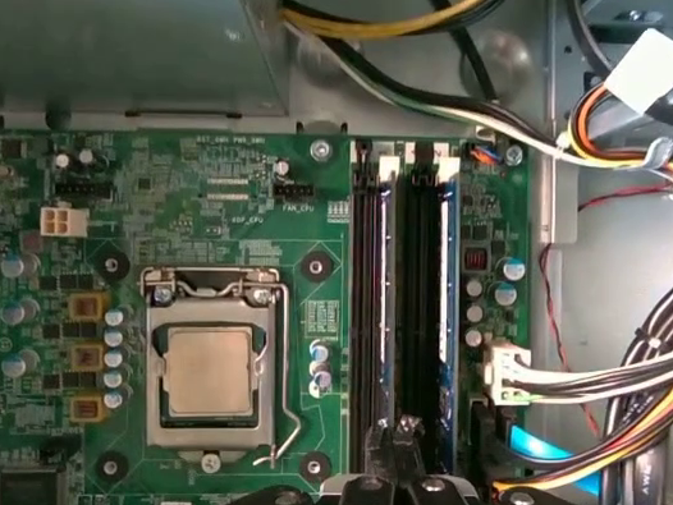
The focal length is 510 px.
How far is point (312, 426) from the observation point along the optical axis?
0.622ft

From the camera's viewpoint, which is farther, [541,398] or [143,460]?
[143,460]

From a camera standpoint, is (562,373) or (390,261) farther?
(390,261)

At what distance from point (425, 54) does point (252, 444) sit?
0.163 metres

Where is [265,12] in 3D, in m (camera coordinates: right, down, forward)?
(-0.019, -0.063, 0.134)

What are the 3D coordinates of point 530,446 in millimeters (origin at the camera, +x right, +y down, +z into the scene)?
(63, 63, 161)

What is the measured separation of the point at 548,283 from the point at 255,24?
14.1cm

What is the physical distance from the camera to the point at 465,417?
181mm

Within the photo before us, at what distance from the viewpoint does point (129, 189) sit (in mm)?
189

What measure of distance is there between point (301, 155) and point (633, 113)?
4.32 inches

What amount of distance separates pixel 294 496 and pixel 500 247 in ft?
0.406

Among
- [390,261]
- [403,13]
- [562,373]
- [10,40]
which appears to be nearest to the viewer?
[10,40]

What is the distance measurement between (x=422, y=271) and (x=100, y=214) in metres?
0.120

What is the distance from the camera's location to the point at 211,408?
0.605 ft

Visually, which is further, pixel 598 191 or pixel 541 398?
pixel 598 191

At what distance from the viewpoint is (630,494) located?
14.0cm

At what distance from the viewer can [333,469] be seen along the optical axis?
0.624ft

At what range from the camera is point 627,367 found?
142mm

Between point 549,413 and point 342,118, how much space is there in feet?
0.473

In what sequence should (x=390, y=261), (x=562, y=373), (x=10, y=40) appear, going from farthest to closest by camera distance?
(x=390, y=261) > (x=562, y=373) > (x=10, y=40)

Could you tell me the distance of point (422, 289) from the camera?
0.593 feet

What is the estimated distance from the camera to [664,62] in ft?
0.369

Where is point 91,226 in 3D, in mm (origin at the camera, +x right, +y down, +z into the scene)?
(-90, -9, 189)
